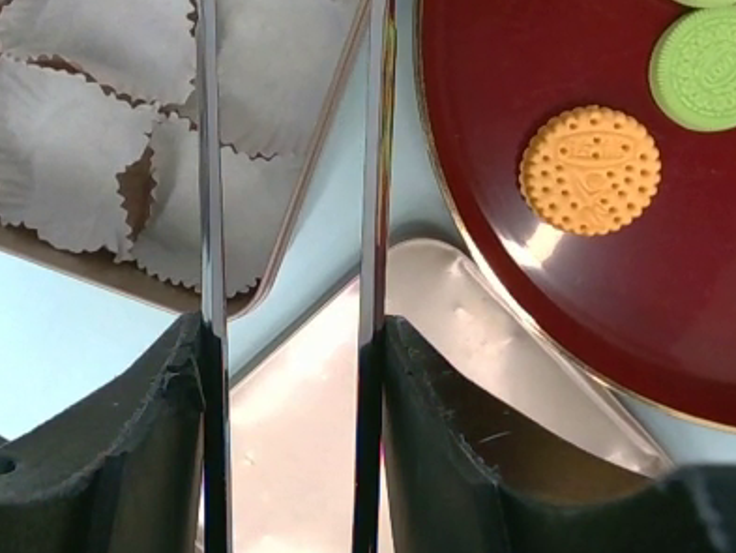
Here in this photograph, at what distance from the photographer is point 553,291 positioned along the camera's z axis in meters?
0.29

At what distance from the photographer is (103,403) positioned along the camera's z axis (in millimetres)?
96

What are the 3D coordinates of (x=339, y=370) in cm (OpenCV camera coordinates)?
(-1.2, 3.9, 31.1)

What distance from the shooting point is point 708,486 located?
3.6 centimetres

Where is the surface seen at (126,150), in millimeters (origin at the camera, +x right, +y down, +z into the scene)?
(-87, -45, 256)

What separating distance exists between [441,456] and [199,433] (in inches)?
2.09

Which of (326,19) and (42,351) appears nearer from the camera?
(326,19)

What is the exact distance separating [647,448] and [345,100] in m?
0.19

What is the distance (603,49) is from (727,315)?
115 millimetres

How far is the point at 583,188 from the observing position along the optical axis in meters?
0.28

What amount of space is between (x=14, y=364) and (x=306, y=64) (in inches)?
7.31

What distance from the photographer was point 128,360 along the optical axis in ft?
1.02

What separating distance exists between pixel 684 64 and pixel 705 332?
10.5 cm

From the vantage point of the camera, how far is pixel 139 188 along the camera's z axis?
259mm

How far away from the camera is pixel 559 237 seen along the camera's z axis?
29.0cm

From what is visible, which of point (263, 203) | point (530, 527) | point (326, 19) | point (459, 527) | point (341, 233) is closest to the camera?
point (530, 527)

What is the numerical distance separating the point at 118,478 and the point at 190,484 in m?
0.04

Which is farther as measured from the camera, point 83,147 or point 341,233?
point 341,233

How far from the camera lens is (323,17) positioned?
24.6cm

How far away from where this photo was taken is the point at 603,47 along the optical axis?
0.27 metres

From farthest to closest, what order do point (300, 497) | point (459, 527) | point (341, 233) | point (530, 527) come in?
1. point (300, 497)
2. point (341, 233)
3. point (459, 527)
4. point (530, 527)

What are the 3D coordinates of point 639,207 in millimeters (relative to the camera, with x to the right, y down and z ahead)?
(99, -26, 276)
